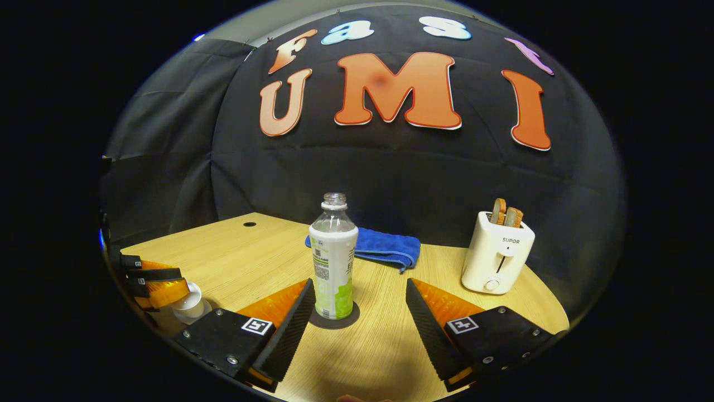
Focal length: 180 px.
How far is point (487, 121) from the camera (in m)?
0.30
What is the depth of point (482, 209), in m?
0.39
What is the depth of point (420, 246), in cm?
48.3
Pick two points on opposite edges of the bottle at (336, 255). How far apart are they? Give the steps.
Physical span ≈ 4.5 cm
Edges: (313, 255), (353, 255)
Span in the image = 353 - 313 = 40 px
